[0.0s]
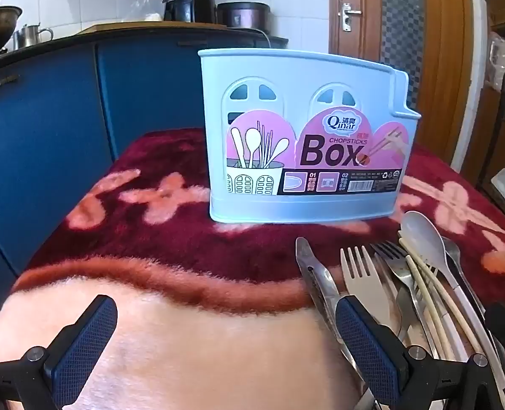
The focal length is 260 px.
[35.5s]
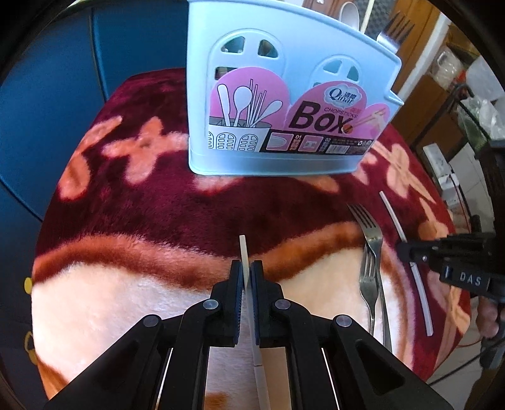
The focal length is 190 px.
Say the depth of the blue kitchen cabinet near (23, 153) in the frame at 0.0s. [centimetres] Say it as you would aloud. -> thirty-eight centimetres
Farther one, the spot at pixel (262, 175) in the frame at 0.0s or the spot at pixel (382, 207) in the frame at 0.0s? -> the spot at pixel (382, 207) in the frame at 0.0s
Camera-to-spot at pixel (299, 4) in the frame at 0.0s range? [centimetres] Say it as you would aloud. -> one hundred twenty-one centimetres
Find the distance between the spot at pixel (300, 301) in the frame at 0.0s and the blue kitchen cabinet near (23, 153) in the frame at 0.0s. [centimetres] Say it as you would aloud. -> fifty-eight centimetres
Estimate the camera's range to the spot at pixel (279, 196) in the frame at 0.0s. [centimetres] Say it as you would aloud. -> twenty-one centimetres
